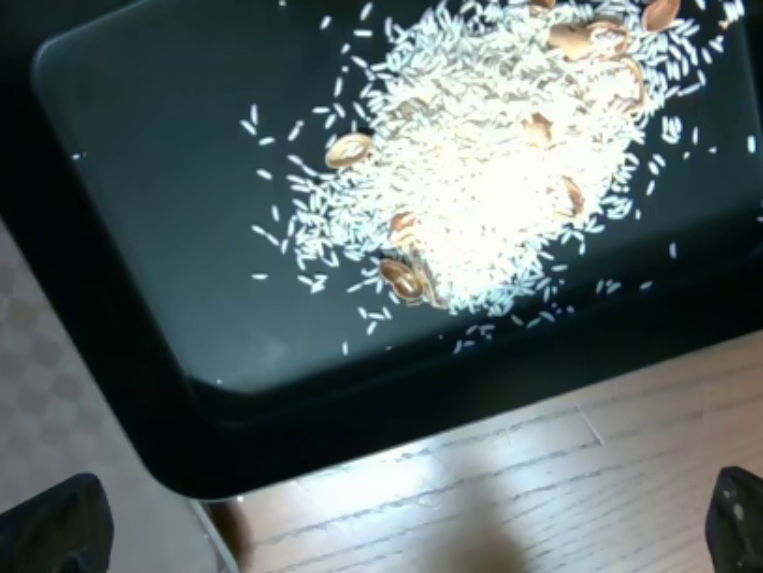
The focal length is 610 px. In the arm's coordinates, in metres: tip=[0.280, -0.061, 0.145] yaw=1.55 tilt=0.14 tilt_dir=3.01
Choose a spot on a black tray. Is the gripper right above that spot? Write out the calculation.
Black tray: at (92, 68)
Spot straight below the gripper: (392, 277)
Offset right in the picture ≈ -0.110 m
Offset up in the picture ≈ 0.079 m
Picture right, in the arm's axes = (cos(yaw), sin(yaw)) = (cos(1.55), sin(1.55)) = (0.021, 1.000)
Picture up, in the arm's axes = (-sin(yaw), cos(yaw)) = (-1.000, 0.021)
Move = offset right * picture right + offset up * picture up = -0.110 * (0.021, 1.000) + 0.079 * (-1.000, 0.021) = (-0.081, -0.108) m
Target = tip + move = (0.280, -0.061) + (-0.081, -0.108) = (0.199, -0.169) m
Length of the move = sqrt((-0.081)^2 + (-0.108)^2) = 0.135 m
Lined up (within 0.02 m)? 0.135 >= 0.02, so no
